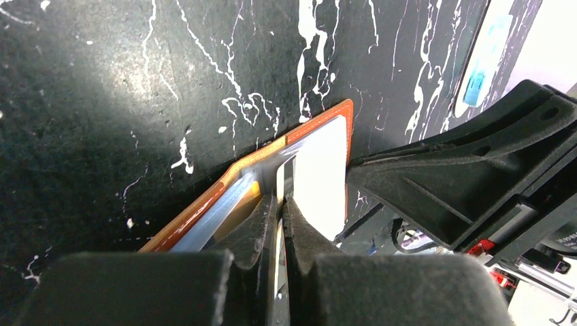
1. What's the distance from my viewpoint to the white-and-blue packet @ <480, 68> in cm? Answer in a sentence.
It's roughly 32.3 cm from the lens.
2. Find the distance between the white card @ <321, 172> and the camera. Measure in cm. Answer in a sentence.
The white card @ <321, 172> sits about 17.4 cm away.
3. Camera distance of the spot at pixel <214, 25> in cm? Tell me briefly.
Approximately 10.2 cm.
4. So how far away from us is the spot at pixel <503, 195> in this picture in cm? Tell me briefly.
15.8 cm from the camera.
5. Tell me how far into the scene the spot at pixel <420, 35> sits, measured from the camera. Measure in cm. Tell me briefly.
Roughly 21.2 cm.
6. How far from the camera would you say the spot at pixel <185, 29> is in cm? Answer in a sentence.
The depth is 9.6 cm.
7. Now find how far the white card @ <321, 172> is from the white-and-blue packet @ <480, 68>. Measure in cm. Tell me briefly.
Estimated: 27.1 cm.
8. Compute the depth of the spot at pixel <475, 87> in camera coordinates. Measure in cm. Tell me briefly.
Around 33.0 cm.
